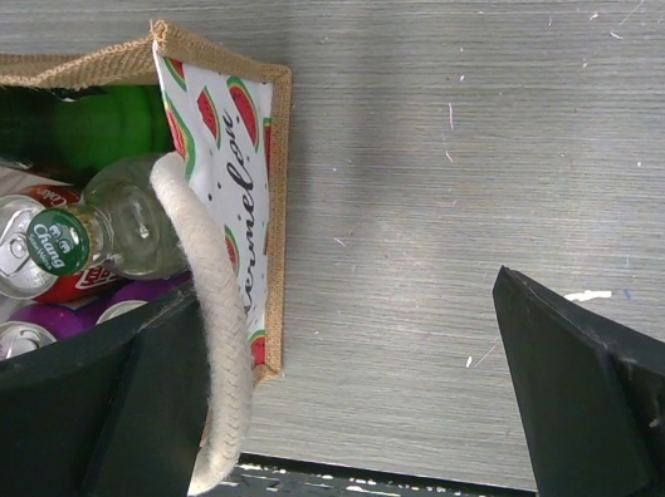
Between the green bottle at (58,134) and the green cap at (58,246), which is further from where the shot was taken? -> the green bottle
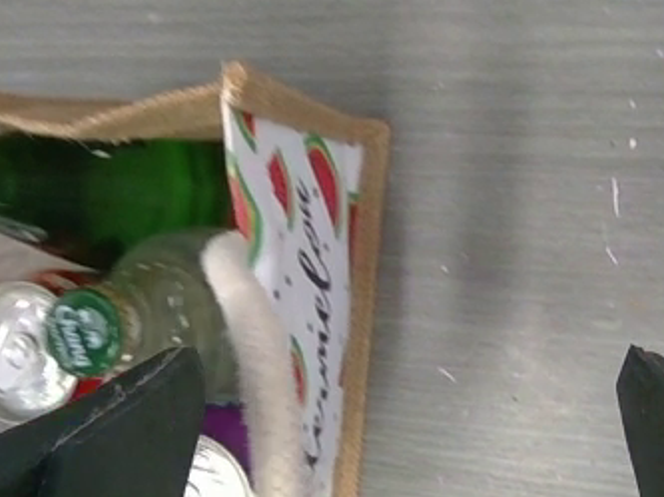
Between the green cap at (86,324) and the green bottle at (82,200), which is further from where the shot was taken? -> the green bottle
